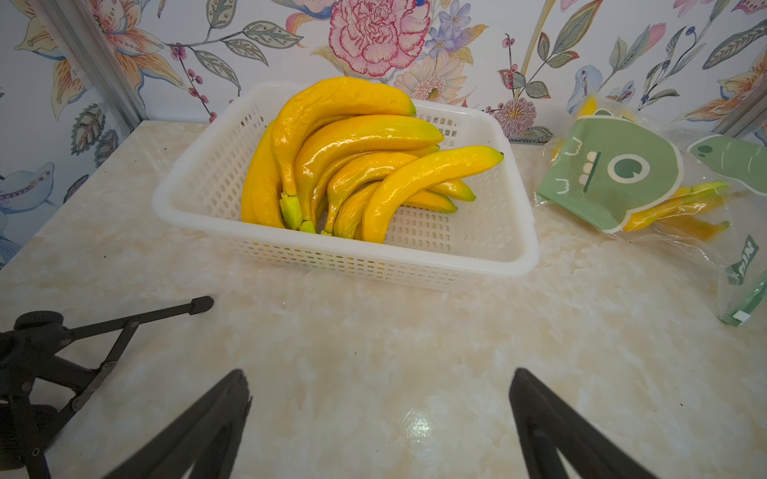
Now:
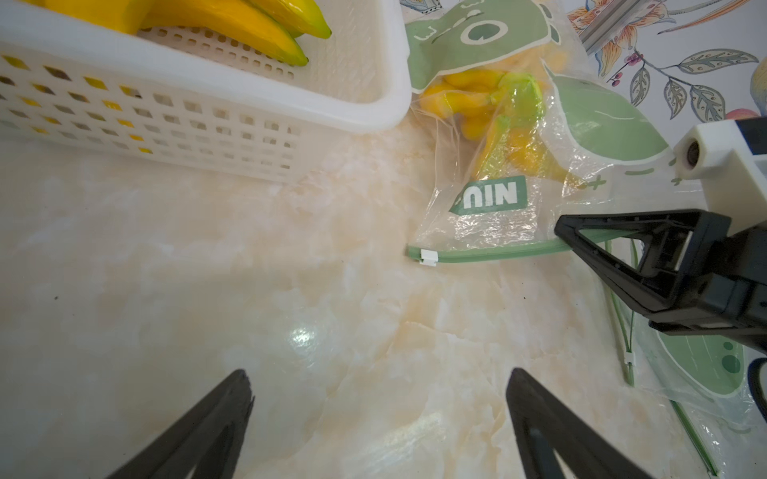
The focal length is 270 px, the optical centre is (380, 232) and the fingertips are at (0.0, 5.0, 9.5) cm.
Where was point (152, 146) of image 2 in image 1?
[385, 278]
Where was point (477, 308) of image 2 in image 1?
[621, 404]
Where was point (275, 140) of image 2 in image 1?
[444, 278]
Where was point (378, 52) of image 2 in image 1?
[514, 225]
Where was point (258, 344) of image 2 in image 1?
[446, 397]
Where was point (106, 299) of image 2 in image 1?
[373, 356]
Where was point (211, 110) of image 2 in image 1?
[419, 270]
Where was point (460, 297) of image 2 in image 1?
[599, 391]
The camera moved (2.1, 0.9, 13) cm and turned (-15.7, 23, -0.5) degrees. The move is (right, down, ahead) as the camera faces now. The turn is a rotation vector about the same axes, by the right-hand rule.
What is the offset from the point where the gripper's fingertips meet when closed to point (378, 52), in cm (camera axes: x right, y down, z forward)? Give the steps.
Same point in image 1: (514, 225)
Lens distortion: small, but non-square pixels can throw off triangulation
Estimated depth ≈ 14.7 cm
Right of the camera ≈ -0.1 cm
Down from the camera ≈ -9.3 cm
From the fingertips = (right, down, depth) − fingertips = (-0.1, -9.3, 14.7) − (0.0, 5.0, 9.5) = (-0.1, -14.3, 5.2) cm
Between the fingers? no
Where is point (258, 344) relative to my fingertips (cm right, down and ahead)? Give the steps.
Same point in image 1: (446, 397)
Lens distortion: small
Without the rotation = (446, 397) rotated by (15.7, -23, 0.5) degrees = (333, 306)
Parallax in x = 333 − 258 = 75 px
Pixels from centre = 333 − 380 = -47 px
Depth = (focal length × move right − pixels from centre × move ahead) / parallax = (270 × 2.1 − (-47) × 13) / 75 = (567 − (-611)) / 75 = 1178 / 75 = 15.7 cm
Right of the camera ≈ -7.1 cm
Down from the camera ≈ 6.1 cm
From the fingertips = (right, down, depth) − fingertips = (-7.1, 6.1, 15.7) − (0.0, 5.0, 9.5) = (-7.1, 1.1, 6.2) cm
Between the fingers? no
